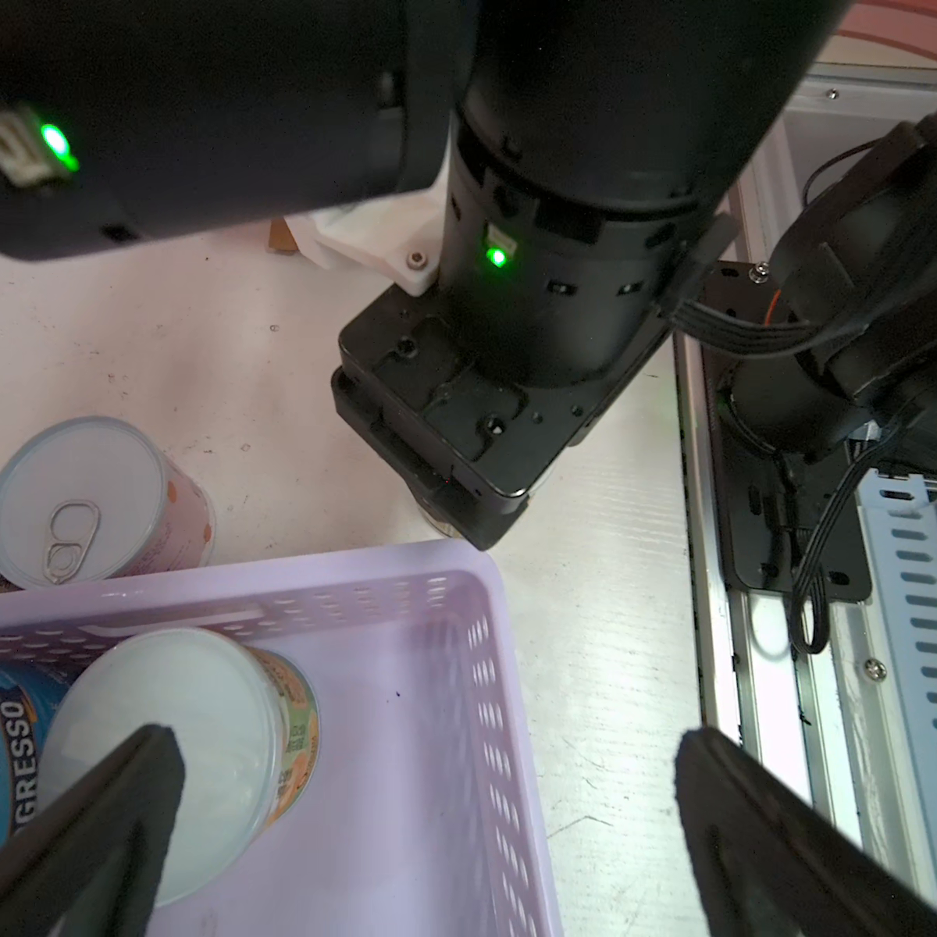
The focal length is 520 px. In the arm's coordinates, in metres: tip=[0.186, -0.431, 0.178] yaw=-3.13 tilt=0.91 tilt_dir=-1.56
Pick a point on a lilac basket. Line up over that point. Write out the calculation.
Lilac basket: at (410, 844)
Going straight down, the gripper lands at: (428, 735)
Error right in the image ≈ -0.007 m
Error up in the image ≈ -0.041 m
Image right, in the arm's axes = (cos(yaw), sin(yaw)) = (cos(-3.13), sin(-3.13)) = (-1.000, -0.012)
Image up, in the arm's axes = (-sin(yaw), cos(yaw)) = (0.012, -1.000)
Move = error right × image right + error up × image up = -0.007 × (-1.000, -0.012) + (-0.041) × (0.012, -1.000) = (0.007, 0.041) m
Goal = tip + move = (0.186, -0.431) + (0.007, 0.041) = (0.193, -0.390) m
Distance to move = √(0.007² + 0.041²) = 0.042 m
Lined up before moving (within 0.02 m)? 0.042 ≥ 0.02, so no
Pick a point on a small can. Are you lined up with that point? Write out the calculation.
Small can: at (97, 509)
Going straight down, the gripper lands at: (428, 735)
Error right in the image ≈ -0.139 m
Error up in the image ≈ 0.083 m
Image right, in the arm's axes = (cos(yaw), sin(yaw)) = (cos(-3.13), sin(-3.13)) = (-1.000, -0.012)
Image up, in the arm's axes = (-sin(yaw), cos(yaw)) = (0.012, -1.000)
Move = error right × image right + error up × image up = -0.139 × (-1.000, -0.012) + 0.083 × (0.012, -1.000) = (0.140, -0.081) m
Goal = tip + move = (0.186, -0.431) + (0.140, -0.081) = (0.326, -0.512) m
Distance to move = √(0.140² + (-0.081)²) = 0.162 m
Lined up (within 0.02 m)? 0.162 ≥ 0.02, so no
